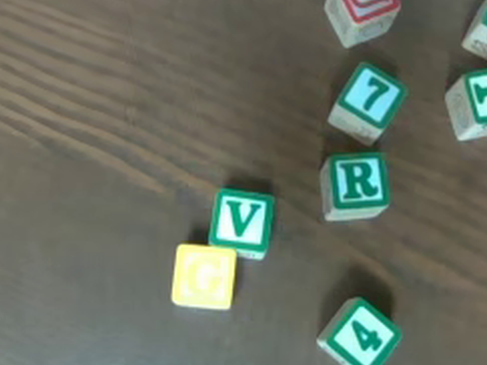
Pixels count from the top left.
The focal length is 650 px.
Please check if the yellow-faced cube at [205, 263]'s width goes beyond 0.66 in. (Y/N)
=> Y
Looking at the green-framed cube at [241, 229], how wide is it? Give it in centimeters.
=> Roughly 3.0 cm
